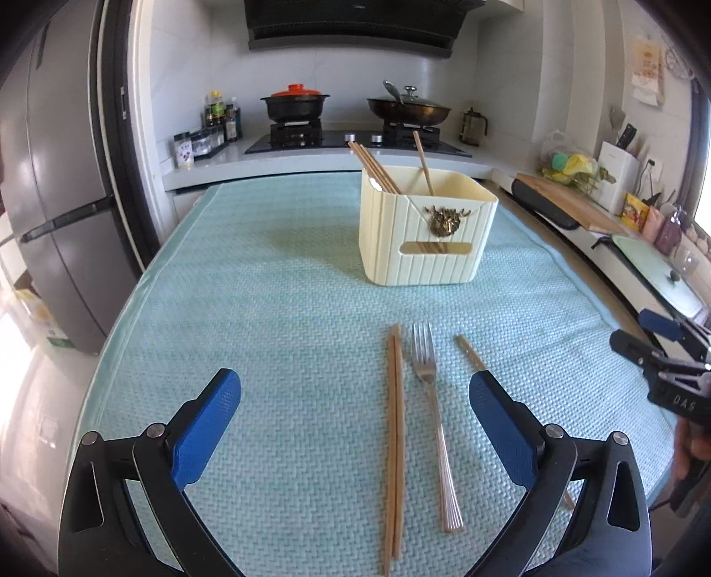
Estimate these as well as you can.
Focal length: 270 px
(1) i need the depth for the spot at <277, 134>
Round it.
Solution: Close to 81 cm.
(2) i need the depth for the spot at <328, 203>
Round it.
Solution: Close to 55 cm.
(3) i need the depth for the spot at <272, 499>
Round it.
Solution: Close to 16 cm.
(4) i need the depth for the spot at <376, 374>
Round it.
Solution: Close to 25 cm.
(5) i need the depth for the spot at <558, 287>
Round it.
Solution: Close to 37 cm.
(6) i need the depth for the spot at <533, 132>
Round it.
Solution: Close to 73 cm.
